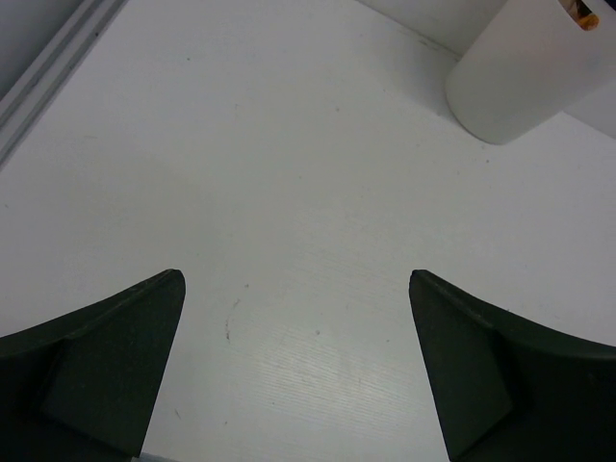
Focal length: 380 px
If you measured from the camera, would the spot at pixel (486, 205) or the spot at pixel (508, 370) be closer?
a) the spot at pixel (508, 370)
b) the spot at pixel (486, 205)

a

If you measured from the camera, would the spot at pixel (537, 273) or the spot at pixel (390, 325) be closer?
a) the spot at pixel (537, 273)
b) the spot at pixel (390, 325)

b

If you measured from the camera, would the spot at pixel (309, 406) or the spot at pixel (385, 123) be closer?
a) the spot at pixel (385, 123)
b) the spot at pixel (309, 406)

b

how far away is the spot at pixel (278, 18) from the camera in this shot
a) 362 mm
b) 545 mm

b

